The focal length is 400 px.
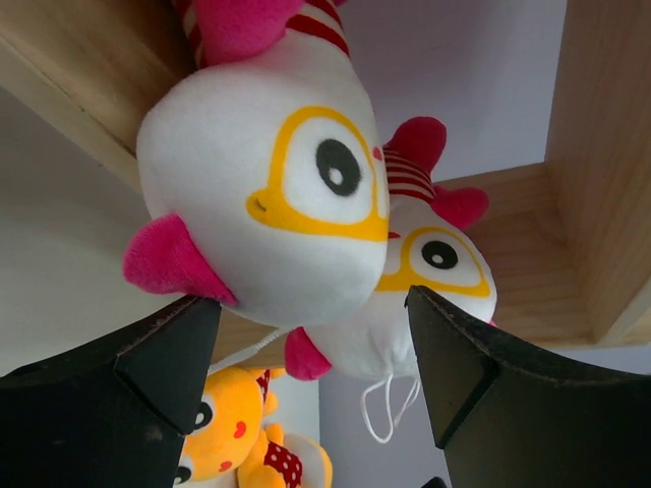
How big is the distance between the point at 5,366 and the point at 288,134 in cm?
29.3

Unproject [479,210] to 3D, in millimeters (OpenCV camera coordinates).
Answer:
(102, -26, 268)

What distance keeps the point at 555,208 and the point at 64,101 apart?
414mm

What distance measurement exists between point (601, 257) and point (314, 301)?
0.253 m

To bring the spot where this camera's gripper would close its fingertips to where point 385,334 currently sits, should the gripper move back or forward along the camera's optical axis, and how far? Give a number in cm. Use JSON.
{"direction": "forward", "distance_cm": 6.3}

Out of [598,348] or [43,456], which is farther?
[598,348]

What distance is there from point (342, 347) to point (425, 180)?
0.451 feet

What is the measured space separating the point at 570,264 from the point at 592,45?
0.636 ft

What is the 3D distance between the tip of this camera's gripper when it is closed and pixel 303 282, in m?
0.018

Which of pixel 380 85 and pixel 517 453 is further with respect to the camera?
pixel 380 85

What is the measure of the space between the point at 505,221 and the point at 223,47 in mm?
356

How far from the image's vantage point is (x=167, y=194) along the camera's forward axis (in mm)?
121

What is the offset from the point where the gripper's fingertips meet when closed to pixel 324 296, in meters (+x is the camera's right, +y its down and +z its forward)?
(0.005, 0.000, -0.012)

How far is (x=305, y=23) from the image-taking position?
0.142 metres

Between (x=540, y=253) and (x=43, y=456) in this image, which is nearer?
(x=43, y=456)

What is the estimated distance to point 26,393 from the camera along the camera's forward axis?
5.5cm

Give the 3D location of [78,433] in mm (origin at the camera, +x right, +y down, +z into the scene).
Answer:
(-42, 31, 66)

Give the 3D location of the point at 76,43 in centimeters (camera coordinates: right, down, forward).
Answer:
(-7.8, -6.4, 12.2)

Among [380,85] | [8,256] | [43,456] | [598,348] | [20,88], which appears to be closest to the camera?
[43,456]

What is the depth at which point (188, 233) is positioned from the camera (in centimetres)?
12.5

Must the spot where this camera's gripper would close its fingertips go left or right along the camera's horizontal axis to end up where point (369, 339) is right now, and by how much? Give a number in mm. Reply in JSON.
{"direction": "right", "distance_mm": 28}

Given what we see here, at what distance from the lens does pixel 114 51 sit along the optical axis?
0.136 m

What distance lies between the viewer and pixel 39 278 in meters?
0.311

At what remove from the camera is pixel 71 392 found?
0.064 meters

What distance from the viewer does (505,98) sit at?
45.2cm

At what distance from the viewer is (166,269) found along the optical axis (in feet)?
0.399

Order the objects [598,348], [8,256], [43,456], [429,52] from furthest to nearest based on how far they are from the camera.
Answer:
1. [429,52]
2. [598,348]
3. [8,256]
4. [43,456]
